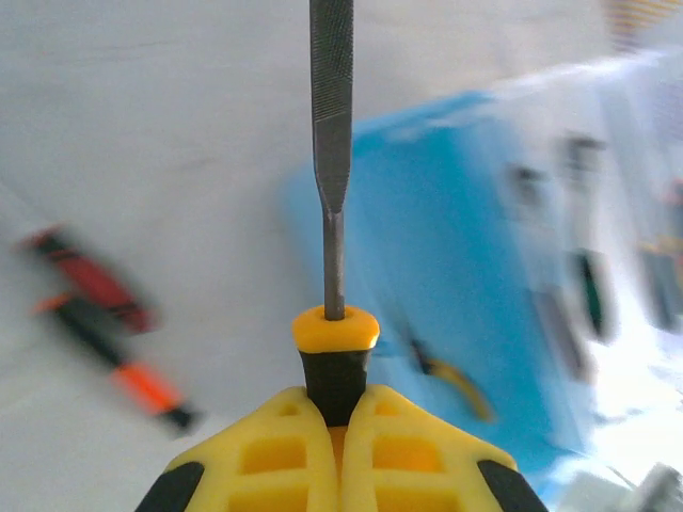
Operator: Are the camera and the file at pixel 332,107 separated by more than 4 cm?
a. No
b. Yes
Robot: b
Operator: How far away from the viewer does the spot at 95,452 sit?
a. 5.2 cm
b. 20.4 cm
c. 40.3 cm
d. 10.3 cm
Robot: b
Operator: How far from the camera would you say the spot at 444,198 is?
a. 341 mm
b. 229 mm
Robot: a
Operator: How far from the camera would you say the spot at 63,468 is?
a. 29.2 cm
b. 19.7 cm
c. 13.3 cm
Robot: b
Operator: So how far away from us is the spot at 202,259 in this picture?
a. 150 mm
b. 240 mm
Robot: b
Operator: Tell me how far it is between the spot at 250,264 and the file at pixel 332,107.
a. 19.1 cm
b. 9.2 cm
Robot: a
